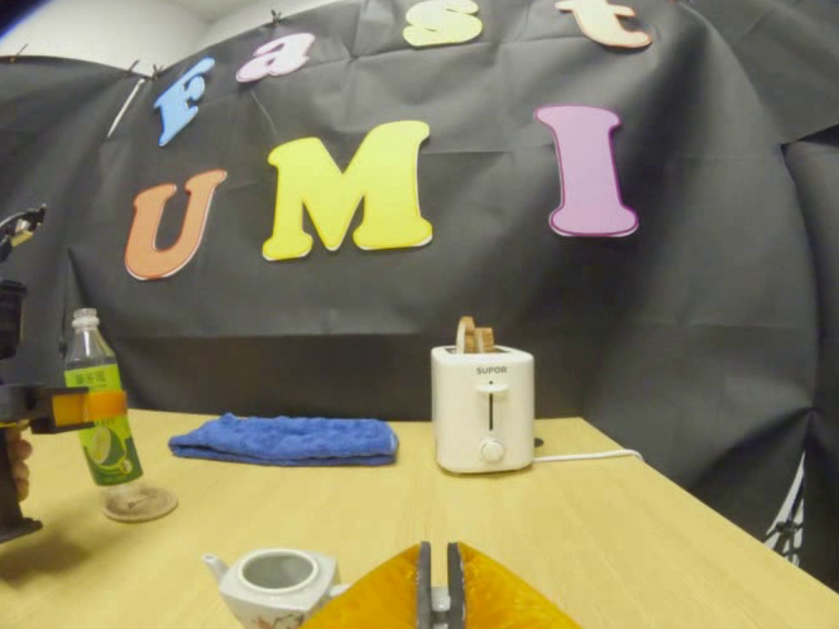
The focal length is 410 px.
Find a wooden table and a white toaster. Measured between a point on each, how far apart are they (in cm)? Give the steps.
Wooden table: pixel (618, 560), depth: about 27.7 cm
White toaster: pixel (483, 408), depth: about 48.9 cm
Offset across the image: about 15.6 cm
Depth offset = 48.9 - 27.7 = 21.2 cm
Straight-line distance = sqrt(offset across the image^2 + depth offset^2) = sqrt(15.6^2 + 21.2^2) = 26.3 cm
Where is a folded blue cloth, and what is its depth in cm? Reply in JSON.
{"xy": [286, 440], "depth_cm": 56.0}
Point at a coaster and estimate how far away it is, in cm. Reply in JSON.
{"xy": [142, 504], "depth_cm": 32.2}
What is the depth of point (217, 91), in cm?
77.4
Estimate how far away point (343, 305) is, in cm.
72.2
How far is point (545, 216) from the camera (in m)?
0.665
